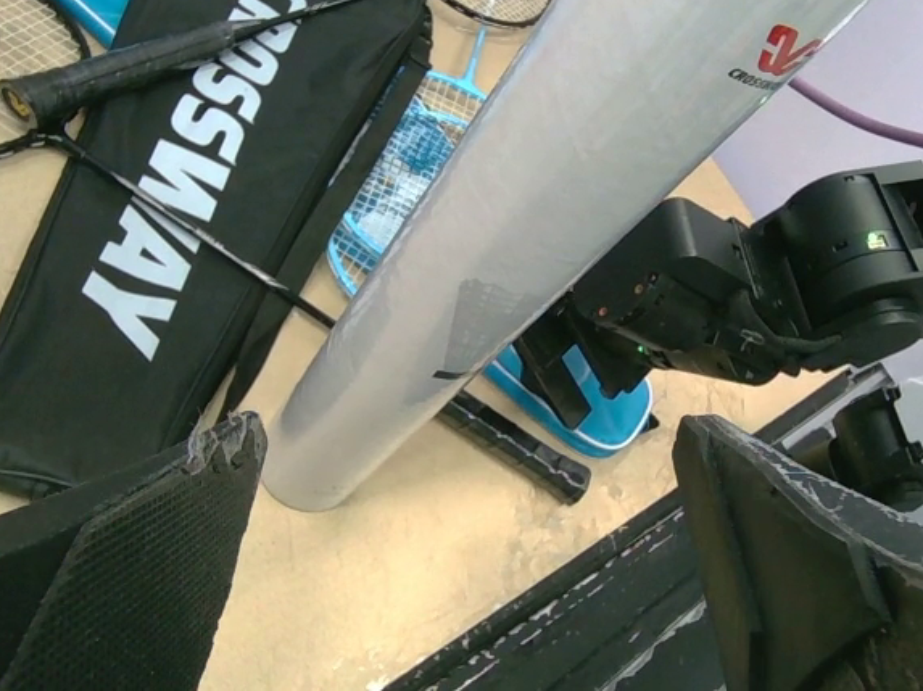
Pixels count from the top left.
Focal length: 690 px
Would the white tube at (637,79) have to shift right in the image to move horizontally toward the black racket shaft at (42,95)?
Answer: no
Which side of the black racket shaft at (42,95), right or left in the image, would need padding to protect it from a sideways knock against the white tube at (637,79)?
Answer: right
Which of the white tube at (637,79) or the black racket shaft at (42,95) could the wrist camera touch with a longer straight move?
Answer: the black racket shaft
